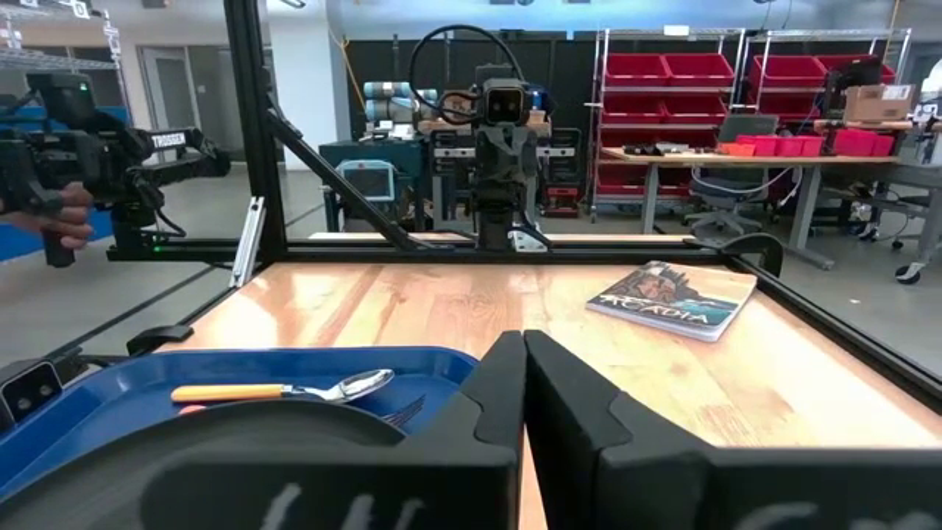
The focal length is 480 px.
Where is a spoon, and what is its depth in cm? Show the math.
Location: (368, 382)
Edge pixels: (176, 401), (385, 384)
Size in the image = sqrt((385 - 176)^2 + (401 - 384)^2) = 210 px
Physical size ≈ 17.4 cm
Distance = focal length * physical size / size in the image = 480 * 17.4 / 210 = 39.8 cm
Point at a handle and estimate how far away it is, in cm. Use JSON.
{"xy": [211, 392], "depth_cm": 40.5}
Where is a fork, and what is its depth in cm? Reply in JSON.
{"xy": [414, 407], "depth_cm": 39.0}
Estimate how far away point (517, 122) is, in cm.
58.0
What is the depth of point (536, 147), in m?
0.56
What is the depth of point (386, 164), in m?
2.64
